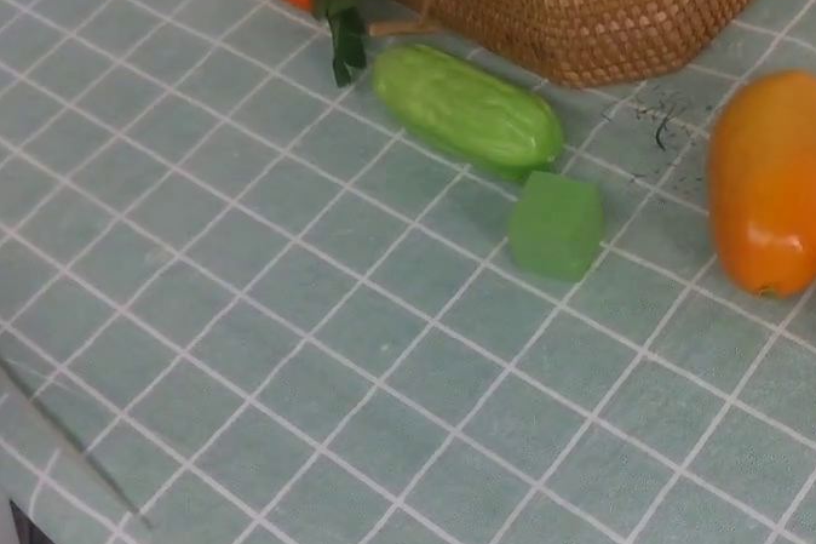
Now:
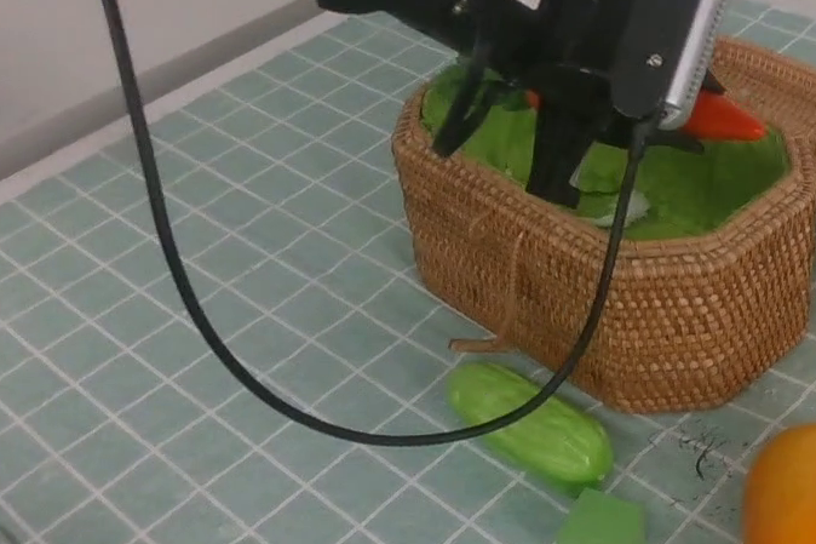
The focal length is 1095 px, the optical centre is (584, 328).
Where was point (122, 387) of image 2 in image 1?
[22, 117]
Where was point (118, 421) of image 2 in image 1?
[22, 154]
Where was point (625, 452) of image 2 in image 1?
[577, 131]
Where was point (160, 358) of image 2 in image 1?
[57, 81]
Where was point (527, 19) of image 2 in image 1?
moved
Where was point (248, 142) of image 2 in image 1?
out of view
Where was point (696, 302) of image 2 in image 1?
out of view
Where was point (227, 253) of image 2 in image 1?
out of view
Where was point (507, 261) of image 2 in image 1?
out of view
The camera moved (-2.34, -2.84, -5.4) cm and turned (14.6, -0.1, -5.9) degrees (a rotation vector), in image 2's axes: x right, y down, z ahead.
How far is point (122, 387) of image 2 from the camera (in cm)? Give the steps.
Same point in image 1: (22, 117)
Lens distortion: small
Without the rotation = (22, 117) rotated by (-14.6, 0.1, 5.9) degrees = (47, 343)
Parallax in x = 47 − 122 = -75 px
Pixels from centre = 47 − 584 = -537 px
Depth = (focal length × move right − pixels from centre × move ahead) / parallax = (1095 × (-2.34) − (-537) × (-5.4)) / (-75) = (-2562.3 − 2899.8) / (-75) = -5462.1 / (-75) = 72.8 cm
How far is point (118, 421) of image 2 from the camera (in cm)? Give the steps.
Same point in image 1: (22, 154)
Lens distortion: small
Without the rotation = (22, 154) rotated by (-14.6, 0.1, 5.9) degrees = (39, 378)
Parallax in x = 39 − 118 = -79 px
Pixels from centre = 39 − 584 = -545 px
Depth = (focal length × move right − pixels from centre × move ahead) / parallax = (1095 × (-2.34) − (-545) × (-5.4)) / (-79) = (-2562.3 − 2943) / (-79) = -5505.3 / (-79) = 69.7 cm
